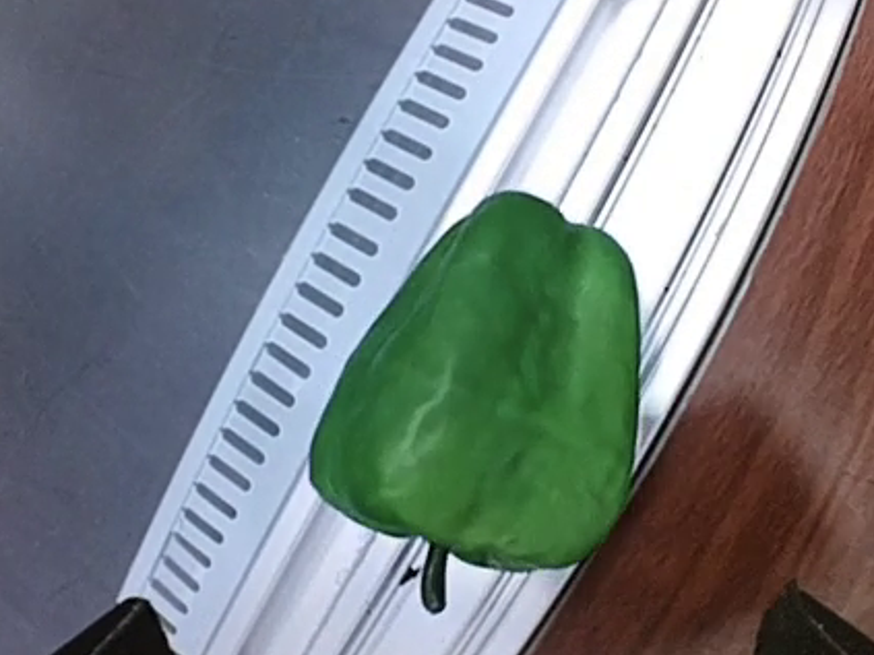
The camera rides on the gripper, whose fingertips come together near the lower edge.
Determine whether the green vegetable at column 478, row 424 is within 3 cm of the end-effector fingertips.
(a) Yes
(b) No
(b)

